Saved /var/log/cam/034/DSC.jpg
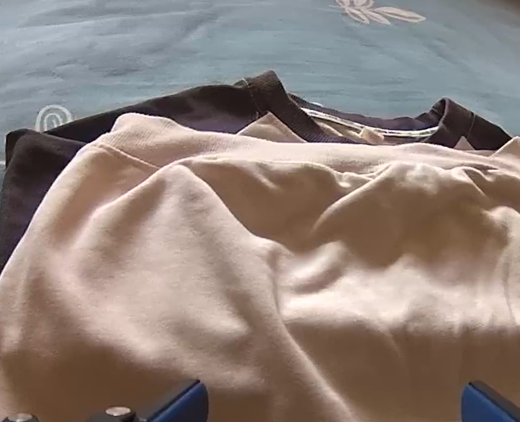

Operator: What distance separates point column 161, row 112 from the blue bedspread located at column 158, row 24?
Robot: Straight line: 6.2 in.
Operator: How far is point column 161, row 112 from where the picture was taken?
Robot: Somewhere near 11.9 in.
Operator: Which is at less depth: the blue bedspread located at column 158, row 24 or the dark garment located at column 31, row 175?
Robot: The dark garment is in front.
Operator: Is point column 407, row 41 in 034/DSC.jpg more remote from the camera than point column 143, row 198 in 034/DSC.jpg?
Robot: Yes
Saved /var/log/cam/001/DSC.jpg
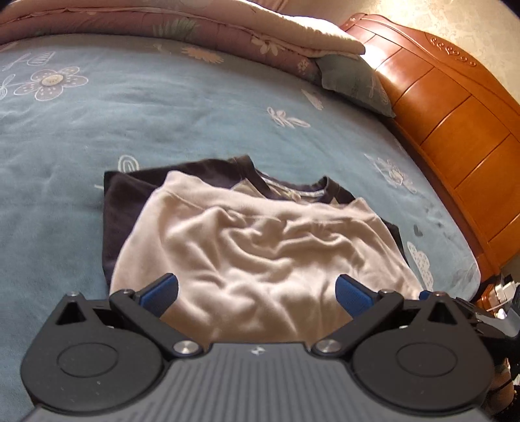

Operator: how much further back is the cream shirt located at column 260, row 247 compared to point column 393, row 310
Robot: My estimate is 7.0 in.
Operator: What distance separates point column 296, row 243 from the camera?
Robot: Depth: 10.8 in.
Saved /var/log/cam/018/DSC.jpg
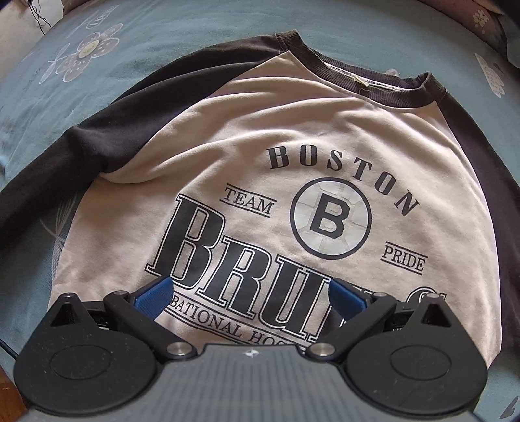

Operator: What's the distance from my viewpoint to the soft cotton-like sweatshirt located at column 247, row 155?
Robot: Somewhere near 7.3 in.
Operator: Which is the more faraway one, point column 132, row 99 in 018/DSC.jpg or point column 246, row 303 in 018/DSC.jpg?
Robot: Looks like point column 132, row 99 in 018/DSC.jpg.
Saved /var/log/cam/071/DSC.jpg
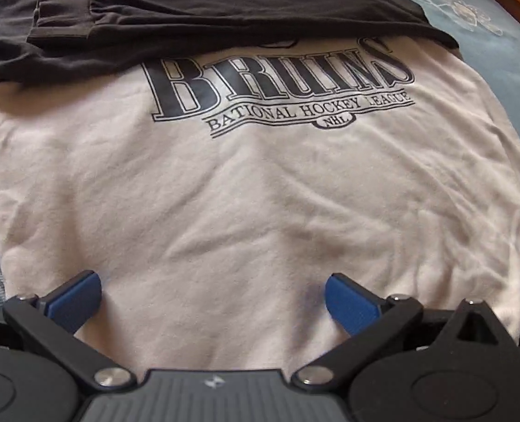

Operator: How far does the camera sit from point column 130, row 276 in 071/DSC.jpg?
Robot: Close to 5.8 in.
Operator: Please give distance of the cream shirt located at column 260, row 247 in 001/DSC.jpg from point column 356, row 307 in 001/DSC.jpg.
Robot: approx 6.0 in
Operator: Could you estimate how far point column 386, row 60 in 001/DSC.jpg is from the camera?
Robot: 40.2 in.
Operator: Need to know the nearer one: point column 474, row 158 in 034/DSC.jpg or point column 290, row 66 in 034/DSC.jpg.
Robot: Point column 474, row 158 in 034/DSC.jpg is closest.
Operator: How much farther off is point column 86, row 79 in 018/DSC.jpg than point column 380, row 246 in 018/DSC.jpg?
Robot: Roughly 3.9 in.
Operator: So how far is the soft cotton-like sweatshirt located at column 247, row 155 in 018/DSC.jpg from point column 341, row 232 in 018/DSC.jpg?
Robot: Straight line: 3.7 in.
